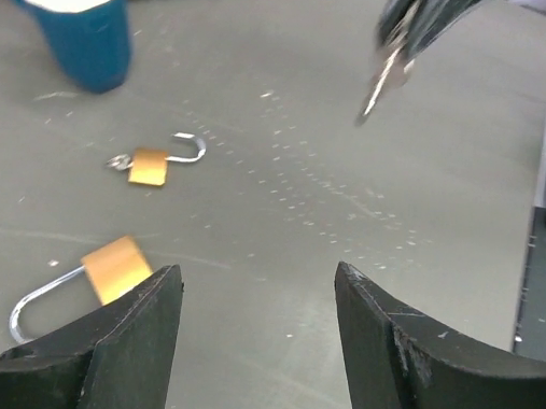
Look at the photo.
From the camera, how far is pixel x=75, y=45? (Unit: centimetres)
Somewhere near 36.0 cm.
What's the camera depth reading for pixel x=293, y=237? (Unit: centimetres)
Pixel x=293, y=237 sits about 39.7 cm away.
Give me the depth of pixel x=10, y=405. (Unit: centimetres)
Estimated at 4.7 cm.
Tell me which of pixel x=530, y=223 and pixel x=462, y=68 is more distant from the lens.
It's pixel x=462, y=68.
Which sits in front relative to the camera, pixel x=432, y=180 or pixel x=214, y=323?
Pixel x=214, y=323 is the nearer one.
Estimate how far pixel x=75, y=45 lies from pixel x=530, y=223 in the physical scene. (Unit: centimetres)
Close to 47.7 cm.
